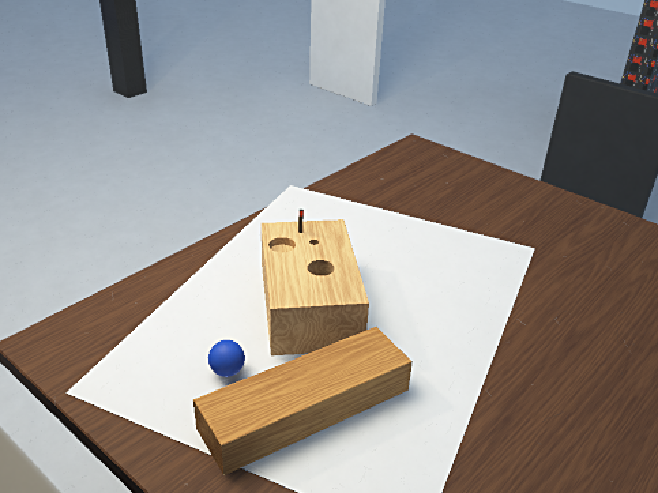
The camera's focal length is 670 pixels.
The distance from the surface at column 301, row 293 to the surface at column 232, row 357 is 112 mm.
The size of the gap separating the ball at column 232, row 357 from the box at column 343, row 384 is 42 mm.
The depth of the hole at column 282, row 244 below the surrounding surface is 12 mm.
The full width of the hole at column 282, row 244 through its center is 36 mm.
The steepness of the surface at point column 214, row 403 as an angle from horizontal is 0°.
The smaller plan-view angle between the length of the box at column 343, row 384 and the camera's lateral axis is 32°.
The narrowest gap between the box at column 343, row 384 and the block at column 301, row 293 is 13 mm.
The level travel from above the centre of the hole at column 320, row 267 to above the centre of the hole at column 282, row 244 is 72 mm.
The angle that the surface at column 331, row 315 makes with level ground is 90°.
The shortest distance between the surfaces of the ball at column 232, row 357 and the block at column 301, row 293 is 36 mm.
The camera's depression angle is 34°.
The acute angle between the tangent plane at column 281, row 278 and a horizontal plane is 0°.
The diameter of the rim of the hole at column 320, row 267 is 35 mm.
